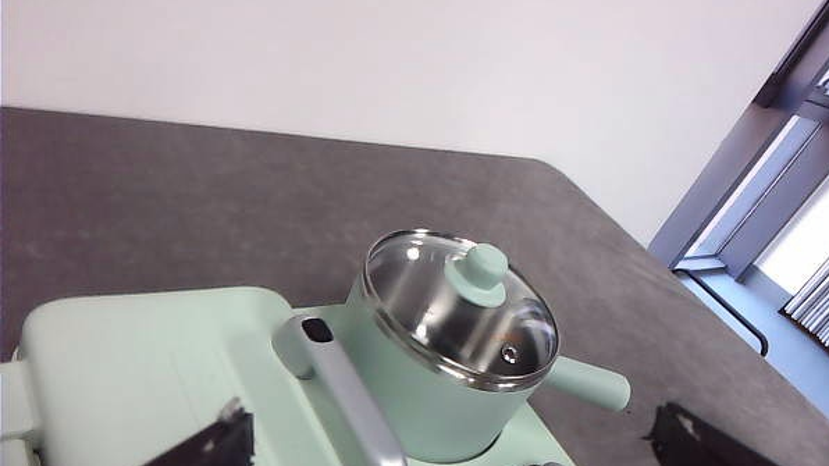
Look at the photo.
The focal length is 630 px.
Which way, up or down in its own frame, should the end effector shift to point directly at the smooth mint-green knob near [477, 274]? Move down.
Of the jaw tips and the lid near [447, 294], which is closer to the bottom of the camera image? The jaw tips are nearer the bottom of the camera image than the lid near [447, 294].
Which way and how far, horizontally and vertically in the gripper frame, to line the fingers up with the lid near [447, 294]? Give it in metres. Move the gripper 0.007 metres left and 0.095 metres down.
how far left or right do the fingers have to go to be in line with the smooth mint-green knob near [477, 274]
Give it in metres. Roughly 0.014 metres right.
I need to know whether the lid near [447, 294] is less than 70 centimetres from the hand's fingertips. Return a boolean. true
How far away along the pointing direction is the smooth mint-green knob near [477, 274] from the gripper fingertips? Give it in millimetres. 305 millimetres more.
